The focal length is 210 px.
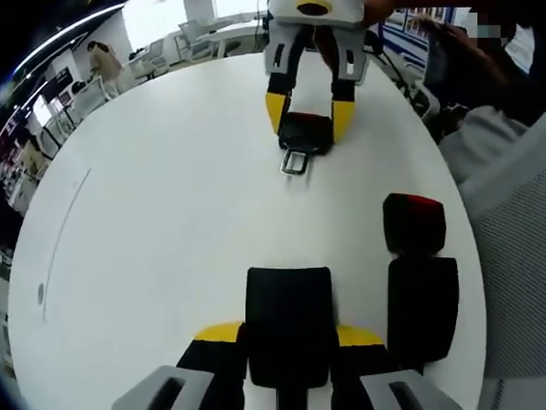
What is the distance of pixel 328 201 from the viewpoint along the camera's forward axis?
0.566 feet

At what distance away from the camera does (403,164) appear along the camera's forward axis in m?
0.19

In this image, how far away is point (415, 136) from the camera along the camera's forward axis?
0.709ft

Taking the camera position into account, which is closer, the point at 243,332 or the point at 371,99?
the point at 243,332

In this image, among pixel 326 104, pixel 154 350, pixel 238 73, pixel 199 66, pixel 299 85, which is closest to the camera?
pixel 154 350

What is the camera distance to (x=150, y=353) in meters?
0.11

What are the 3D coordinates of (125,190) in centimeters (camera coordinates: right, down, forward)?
(-18.7, -2.3, 21.0)

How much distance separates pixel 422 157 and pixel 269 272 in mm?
225

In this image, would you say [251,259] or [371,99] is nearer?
[251,259]

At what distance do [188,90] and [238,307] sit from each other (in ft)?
1.31

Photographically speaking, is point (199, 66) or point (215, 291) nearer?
point (215, 291)

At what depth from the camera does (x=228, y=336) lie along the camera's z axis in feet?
0.27

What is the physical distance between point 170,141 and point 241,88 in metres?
0.15

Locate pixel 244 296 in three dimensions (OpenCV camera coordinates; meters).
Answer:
(-0.022, 0.066, 0.137)

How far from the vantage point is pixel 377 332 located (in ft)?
0.37

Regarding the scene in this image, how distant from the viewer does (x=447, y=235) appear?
0.467ft

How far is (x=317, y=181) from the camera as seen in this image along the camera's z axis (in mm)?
185

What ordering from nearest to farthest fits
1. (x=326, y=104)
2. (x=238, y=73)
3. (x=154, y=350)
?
(x=154, y=350) → (x=326, y=104) → (x=238, y=73)

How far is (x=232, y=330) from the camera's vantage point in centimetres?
8.9

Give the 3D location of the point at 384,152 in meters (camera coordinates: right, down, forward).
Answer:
(0.123, -0.062, 0.201)

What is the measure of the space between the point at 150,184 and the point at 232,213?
117 mm

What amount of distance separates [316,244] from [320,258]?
0.01 m

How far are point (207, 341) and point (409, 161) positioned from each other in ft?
0.82
